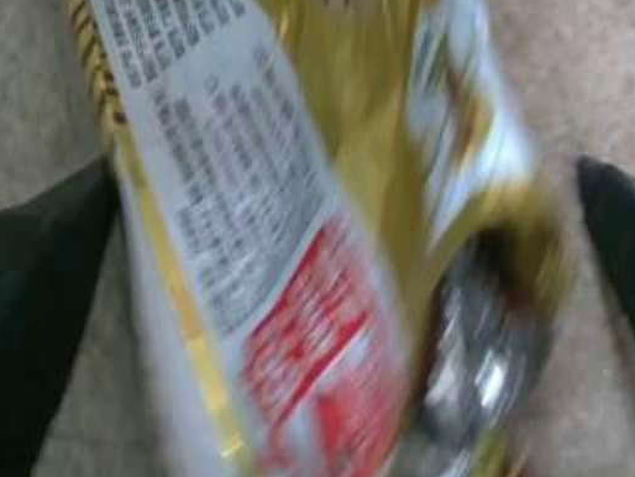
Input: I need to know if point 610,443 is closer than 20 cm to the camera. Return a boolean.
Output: true
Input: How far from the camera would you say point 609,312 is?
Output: 12.7 cm
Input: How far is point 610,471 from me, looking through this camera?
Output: 12.2 cm
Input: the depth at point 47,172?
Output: 13.1 cm
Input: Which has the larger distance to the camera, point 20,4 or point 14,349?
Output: point 20,4
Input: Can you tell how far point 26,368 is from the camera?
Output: 8.7 cm
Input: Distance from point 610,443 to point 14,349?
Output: 10.9 cm
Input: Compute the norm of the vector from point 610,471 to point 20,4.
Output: 15.2 cm
